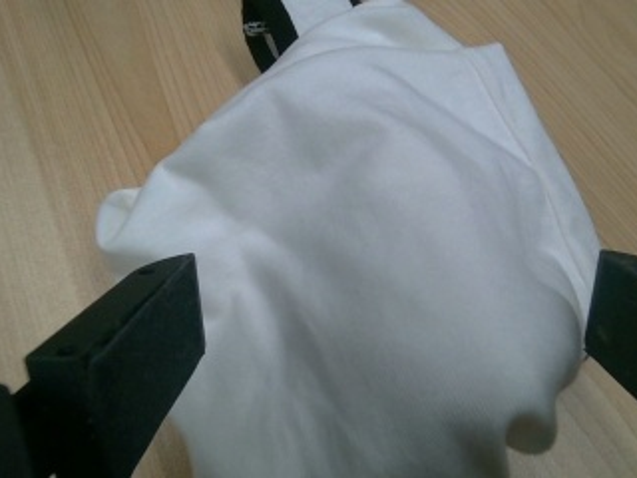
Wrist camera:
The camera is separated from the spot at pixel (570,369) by 8.2 centimeters.
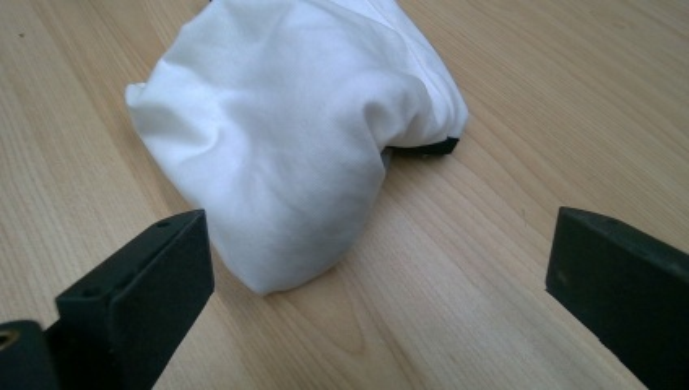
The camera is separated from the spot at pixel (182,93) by 15.5 centimeters.
